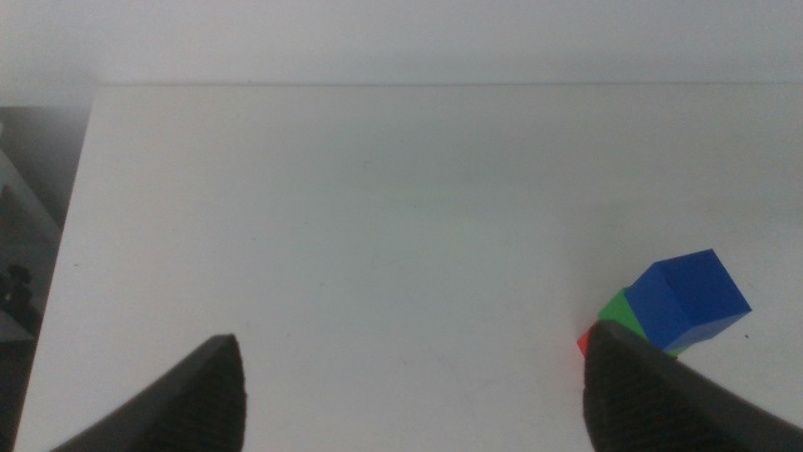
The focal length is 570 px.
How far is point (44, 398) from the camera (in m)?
0.465
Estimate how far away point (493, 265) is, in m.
0.562
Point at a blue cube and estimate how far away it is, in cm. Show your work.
Position in the image: (686, 300)
Edges: (643, 326), (727, 271)
Size in pixels = √((727 - 643)² + (326 - 271)²) = 100 px
Physical size ≈ 6.9 cm
Depth = focal length · physical size / size in pixels = 570 · 6.9 / 100 = 39.3 cm
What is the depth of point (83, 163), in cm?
59.7
